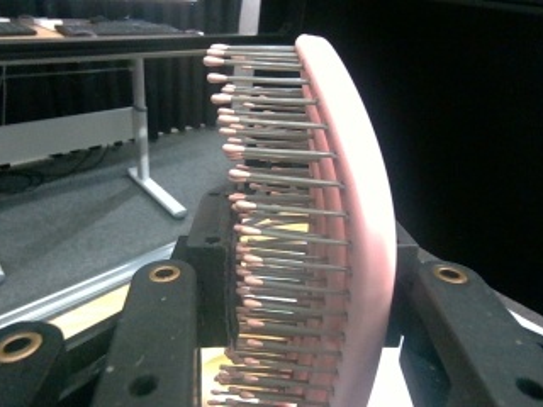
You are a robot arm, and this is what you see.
Q1. Compute the depth of point (204, 104) in camera coordinates. (in metres)
A1. 2.47 m

Q2. What's the camera's distance to point (179, 72) in metres?
A2. 2.21 m

Q3. How far is point (68, 262) from where the picture was taken in metres?
A3. 1.34 m

Q4. Is point (153, 114) in excess of 1 m from the lens?
A4. yes

Q5. I'm wondering how far point (160, 251) is from point (153, 114). (in metres)
A5. 1.12 m

Q6. Tell me the distance between point (467, 116) and point (201, 87). (in metres)
A6. 1.75 m

Q7. How far off is point (467, 116) from whoever took this picture in metres?
A7. 1.06 m

Q8. Work out how far point (160, 251) is from the camera's viewpoint. (in metres)
A8. 1.45 m

